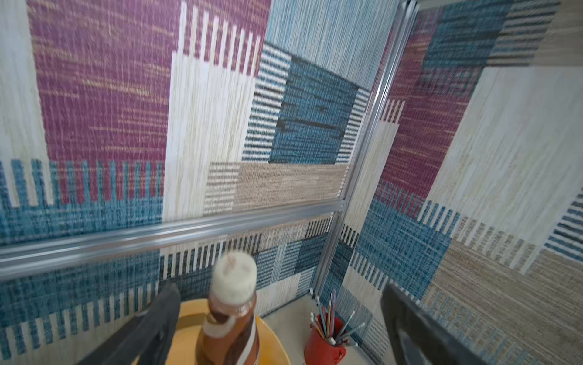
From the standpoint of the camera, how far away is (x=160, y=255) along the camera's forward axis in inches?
15.95

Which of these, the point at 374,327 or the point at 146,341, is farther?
the point at 374,327

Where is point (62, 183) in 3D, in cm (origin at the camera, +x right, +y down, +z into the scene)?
(-29.5, 0.9, 27.6)

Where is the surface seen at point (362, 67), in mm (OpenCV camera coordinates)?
(220, -271, 540)

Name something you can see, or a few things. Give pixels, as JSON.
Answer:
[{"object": "brown bottle", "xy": [230, 328]}]

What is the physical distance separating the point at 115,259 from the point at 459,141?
2.476ft

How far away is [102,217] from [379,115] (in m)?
0.70

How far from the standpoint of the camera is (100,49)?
24.6 centimetres

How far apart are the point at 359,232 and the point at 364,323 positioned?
28.5 cm

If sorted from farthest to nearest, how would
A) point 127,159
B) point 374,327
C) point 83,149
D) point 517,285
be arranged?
point 374,327
point 517,285
point 127,159
point 83,149

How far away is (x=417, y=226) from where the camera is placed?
0.55m

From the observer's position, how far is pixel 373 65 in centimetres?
56.8

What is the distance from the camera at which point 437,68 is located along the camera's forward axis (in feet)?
1.67

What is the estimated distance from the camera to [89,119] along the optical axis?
266 millimetres

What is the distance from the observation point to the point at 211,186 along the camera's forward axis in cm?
41.0

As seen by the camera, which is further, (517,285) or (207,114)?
(517,285)

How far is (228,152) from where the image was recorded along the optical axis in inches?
15.84

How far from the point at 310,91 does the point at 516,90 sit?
410 mm
